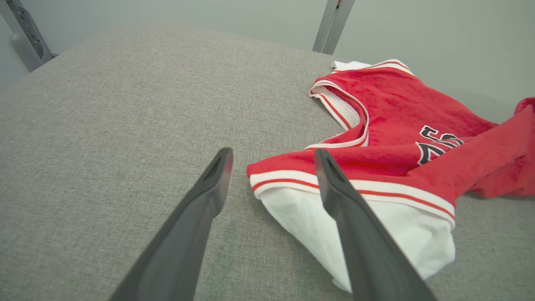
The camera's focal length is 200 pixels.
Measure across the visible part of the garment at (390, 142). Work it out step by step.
True size ≈ 19.4 cm
Edges: (331, 74), (454, 215)
Size in the image = √((454 − 331)² + (215 − 74)²) = 187 px
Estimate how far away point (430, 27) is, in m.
0.626
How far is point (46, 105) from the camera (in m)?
0.200
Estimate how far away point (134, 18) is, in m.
0.660
